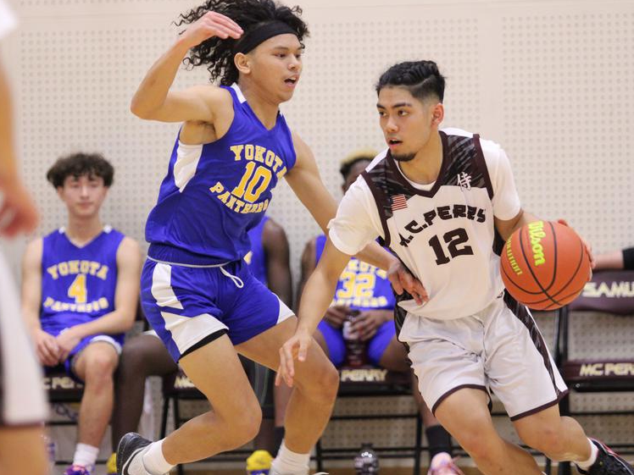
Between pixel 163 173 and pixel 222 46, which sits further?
pixel 163 173

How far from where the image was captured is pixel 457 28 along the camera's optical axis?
43.2 feet

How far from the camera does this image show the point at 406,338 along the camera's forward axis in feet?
26.9

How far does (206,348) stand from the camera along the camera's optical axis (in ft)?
25.6

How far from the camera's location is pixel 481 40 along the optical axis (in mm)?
13148

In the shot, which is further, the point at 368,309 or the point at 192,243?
the point at 368,309

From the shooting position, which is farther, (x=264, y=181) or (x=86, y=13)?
(x=86, y=13)

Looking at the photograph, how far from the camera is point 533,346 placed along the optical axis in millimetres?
7930

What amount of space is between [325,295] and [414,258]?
0.45 m

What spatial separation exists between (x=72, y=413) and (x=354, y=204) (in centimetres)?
534

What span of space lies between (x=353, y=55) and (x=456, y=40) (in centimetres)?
75

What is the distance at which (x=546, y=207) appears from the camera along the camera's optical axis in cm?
1309

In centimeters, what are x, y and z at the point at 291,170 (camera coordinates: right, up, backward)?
(-12, 32, -869)

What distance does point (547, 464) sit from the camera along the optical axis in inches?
447

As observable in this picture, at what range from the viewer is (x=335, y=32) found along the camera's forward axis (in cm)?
1331

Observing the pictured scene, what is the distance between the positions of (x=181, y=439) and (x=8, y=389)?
4436mm

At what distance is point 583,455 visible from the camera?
782 cm

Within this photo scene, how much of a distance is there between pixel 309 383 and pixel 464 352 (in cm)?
78

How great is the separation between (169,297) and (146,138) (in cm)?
555

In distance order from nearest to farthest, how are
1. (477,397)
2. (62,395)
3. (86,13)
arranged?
(477,397), (62,395), (86,13)

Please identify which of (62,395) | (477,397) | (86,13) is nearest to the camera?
(477,397)

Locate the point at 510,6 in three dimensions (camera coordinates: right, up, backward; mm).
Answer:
(1381, 1650, -13119)

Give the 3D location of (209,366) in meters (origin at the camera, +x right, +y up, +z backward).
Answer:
(-0.45, -0.54, -7.76)
